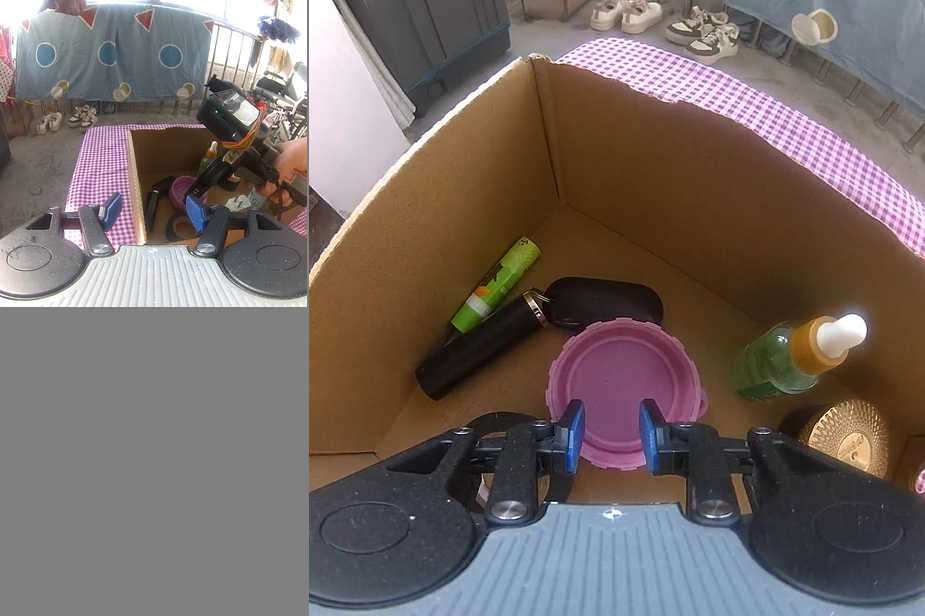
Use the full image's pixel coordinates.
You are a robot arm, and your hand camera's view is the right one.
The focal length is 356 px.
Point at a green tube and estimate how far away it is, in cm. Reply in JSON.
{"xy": [497, 284], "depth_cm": 18.6}
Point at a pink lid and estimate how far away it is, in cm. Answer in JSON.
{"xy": [623, 375], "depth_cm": 17.1}
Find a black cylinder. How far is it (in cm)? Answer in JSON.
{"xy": [483, 348], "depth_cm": 17.4}
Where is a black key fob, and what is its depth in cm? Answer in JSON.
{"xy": [606, 298], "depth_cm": 18.4}
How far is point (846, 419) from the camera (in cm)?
13.7
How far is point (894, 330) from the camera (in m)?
0.11
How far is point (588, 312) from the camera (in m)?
0.18
